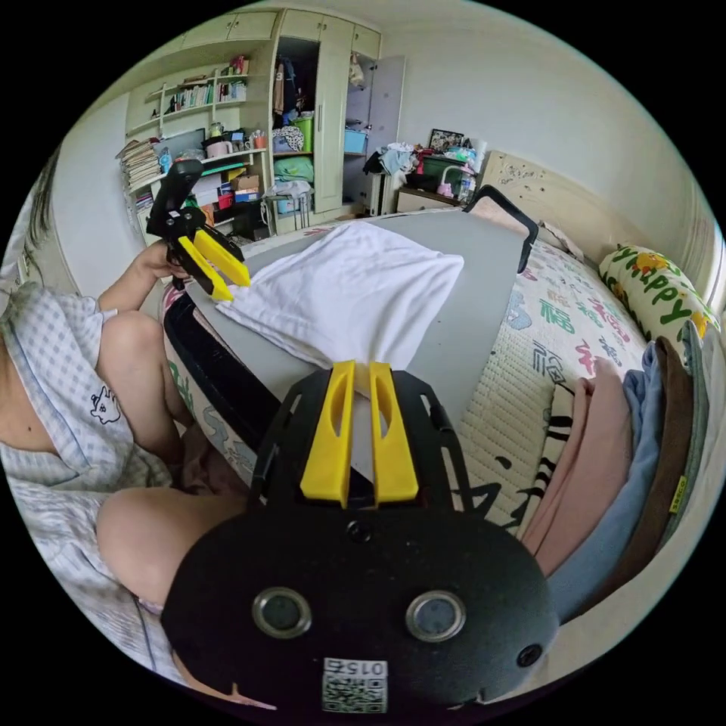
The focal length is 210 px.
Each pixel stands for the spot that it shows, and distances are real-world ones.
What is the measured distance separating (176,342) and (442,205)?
6.906ft

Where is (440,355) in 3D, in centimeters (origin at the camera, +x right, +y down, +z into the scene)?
(9.5, -1.6, 24.8)

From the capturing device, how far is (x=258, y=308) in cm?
25.9

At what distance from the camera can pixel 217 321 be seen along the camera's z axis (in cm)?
25.6

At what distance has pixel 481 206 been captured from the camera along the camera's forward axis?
117.5 centimetres

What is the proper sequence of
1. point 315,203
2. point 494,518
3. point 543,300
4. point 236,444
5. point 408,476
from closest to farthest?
1. point 408,476
2. point 494,518
3. point 236,444
4. point 543,300
5. point 315,203

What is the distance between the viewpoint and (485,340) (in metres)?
0.28

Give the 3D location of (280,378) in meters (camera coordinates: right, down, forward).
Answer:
(-0.084, 0.010, 0.208)

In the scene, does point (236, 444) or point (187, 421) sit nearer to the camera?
point (236, 444)

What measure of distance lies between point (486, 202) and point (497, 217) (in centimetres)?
14.7

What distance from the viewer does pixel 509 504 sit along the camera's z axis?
15.3 cm

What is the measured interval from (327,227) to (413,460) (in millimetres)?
739

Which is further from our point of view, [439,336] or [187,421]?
[187,421]

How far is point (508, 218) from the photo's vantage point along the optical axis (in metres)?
1.13

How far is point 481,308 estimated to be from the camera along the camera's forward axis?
32.8 centimetres

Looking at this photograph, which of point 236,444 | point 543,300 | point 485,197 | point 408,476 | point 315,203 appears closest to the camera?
point 408,476

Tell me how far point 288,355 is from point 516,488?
282 mm

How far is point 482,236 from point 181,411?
1232 millimetres

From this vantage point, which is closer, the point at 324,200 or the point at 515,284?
the point at 515,284

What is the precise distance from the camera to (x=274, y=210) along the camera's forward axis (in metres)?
1.78

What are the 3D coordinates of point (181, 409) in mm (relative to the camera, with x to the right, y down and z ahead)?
(-496, 112, 452)

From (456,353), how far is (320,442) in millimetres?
228

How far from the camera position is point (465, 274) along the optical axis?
0.40 meters
